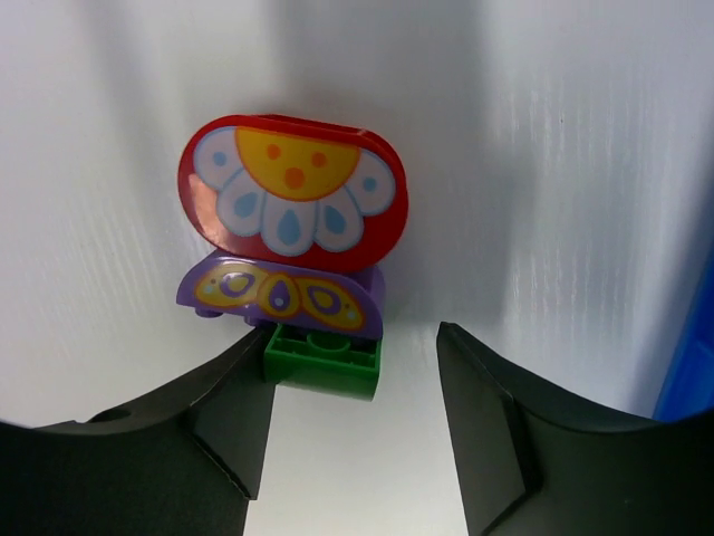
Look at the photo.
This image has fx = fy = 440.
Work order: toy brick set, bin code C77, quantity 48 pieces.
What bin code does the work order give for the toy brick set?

The work order gives bin code C77.

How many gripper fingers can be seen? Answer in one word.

Two

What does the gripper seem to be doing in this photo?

It seems to be picking up or placing a small stack of toy bricks.

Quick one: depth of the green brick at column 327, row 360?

About 12.5 cm.

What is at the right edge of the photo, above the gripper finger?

It is part of a blue object, only partly in view.

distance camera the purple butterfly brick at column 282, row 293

Around 12.5 cm.

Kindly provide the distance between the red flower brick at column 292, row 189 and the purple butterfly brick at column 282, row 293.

Roughly 3.0 cm.

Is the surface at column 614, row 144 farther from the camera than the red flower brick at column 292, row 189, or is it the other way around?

The surface at column 614, row 144, I'd say.

